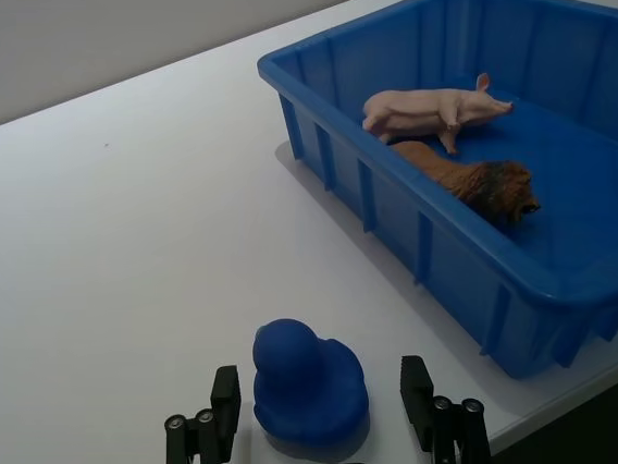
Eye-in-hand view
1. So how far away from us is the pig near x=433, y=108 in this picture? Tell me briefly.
Close to 26.3 centimeters.
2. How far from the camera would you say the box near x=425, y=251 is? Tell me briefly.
18.9 centimeters from the camera.
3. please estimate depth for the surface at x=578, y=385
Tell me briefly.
The depth is 17.3 centimeters.
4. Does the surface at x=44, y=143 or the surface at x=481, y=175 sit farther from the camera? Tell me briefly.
The surface at x=44, y=143 sits farther back.
